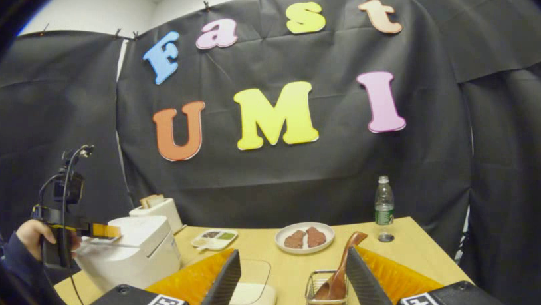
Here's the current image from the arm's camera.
farther item, the surface at (205, 94) vs the small sauce tray seen at (214, 238)	the surface at (205, 94)
farther item, the surface at (125, 94) vs the surface at (361, 25)	the surface at (125, 94)
farther item, the surface at (458, 239) vs the surface at (141, 269)	the surface at (458, 239)
Euclidean the surface at (277, 90)–the small sauce tray seen at (214, 238)	72 cm
